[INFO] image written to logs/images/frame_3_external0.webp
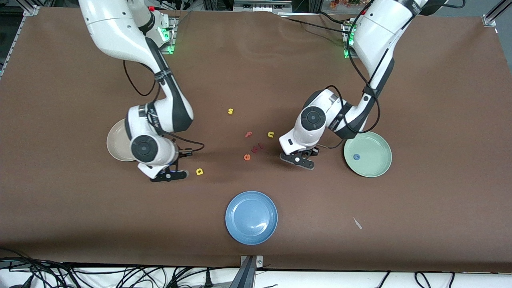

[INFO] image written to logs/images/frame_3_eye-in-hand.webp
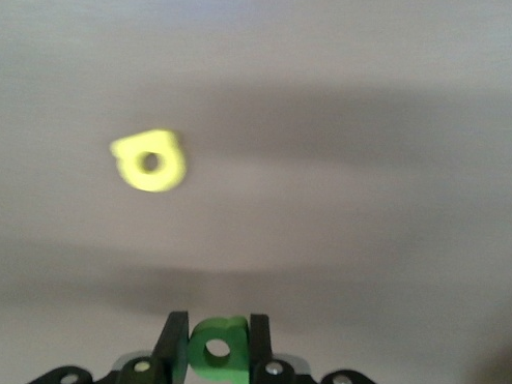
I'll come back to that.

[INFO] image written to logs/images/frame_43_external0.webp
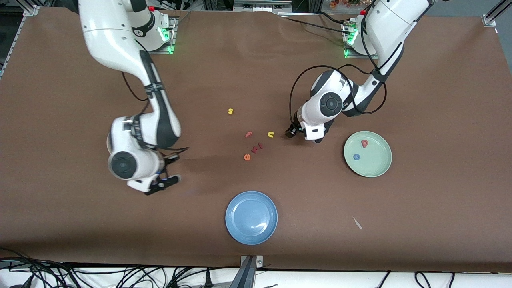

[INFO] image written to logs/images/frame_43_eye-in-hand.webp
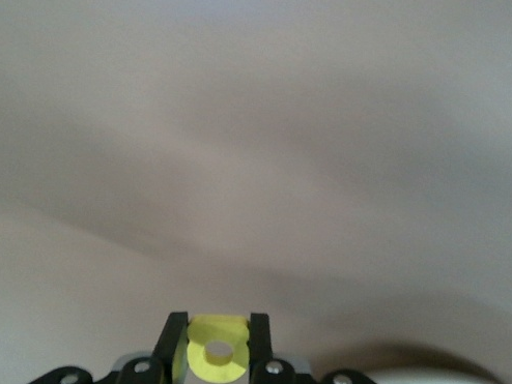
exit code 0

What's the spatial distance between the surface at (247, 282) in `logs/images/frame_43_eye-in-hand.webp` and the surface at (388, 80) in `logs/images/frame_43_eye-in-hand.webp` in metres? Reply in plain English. Straight-line distance, the surface at (247, 282) in `logs/images/frame_43_eye-in-hand.webp` to the surface at (388, 80) in `logs/images/frame_43_eye-in-hand.webp`: 0.131 m.
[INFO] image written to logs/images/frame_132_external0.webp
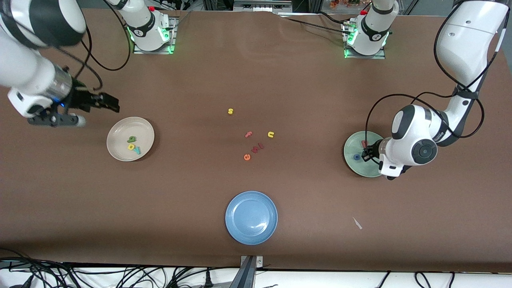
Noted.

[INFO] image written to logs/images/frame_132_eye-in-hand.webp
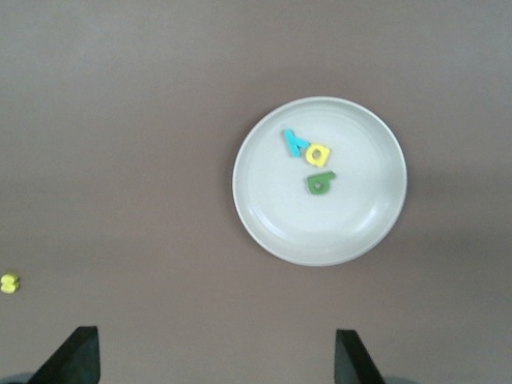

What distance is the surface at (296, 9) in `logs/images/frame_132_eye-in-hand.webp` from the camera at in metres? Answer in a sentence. From the lens, the surface at (296, 9) in `logs/images/frame_132_eye-in-hand.webp` is about 0.439 m away.
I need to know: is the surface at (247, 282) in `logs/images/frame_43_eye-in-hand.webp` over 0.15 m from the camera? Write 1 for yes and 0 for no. 1
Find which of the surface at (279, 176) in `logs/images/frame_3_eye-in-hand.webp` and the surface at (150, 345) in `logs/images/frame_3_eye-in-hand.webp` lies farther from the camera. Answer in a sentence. Between the surface at (279, 176) in `logs/images/frame_3_eye-in-hand.webp` and the surface at (150, 345) in `logs/images/frame_3_eye-in-hand.webp`, the object deeper in the scene is the surface at (150, 345) in `logs/images/frame_3_eye-in-hand.webp`.
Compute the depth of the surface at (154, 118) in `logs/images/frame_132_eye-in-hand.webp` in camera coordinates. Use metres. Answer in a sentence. From the lens, the surface at (154, 118) in `logs/images/frame_132_eye-in-hand.webp` is about 0.474 m away.
